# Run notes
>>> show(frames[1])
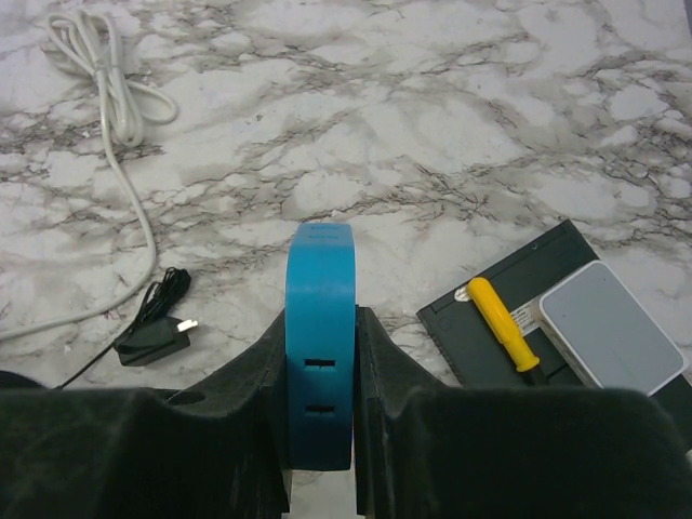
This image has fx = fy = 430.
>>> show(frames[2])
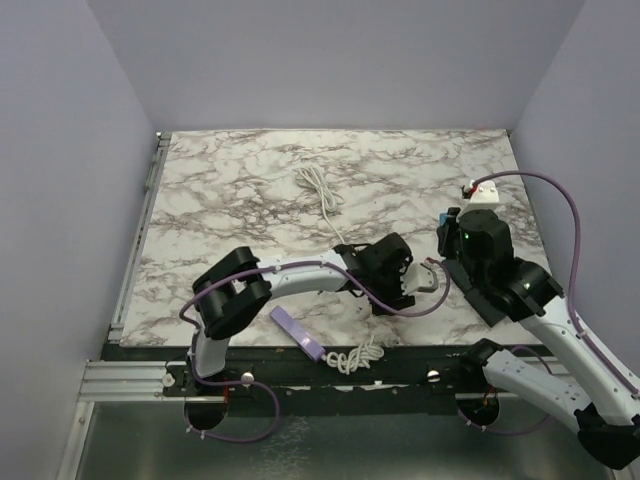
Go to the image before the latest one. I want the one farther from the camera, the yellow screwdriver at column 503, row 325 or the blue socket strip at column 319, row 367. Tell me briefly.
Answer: The farther one is the yellow screwdriver.
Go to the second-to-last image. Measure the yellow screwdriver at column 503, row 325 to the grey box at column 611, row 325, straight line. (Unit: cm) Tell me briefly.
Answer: Approximately 8.2 cm.
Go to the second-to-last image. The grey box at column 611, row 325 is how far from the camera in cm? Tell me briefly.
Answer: I'd say 32.9 cm.
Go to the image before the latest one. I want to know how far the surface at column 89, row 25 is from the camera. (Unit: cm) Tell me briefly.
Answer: That's 44.4 cm.
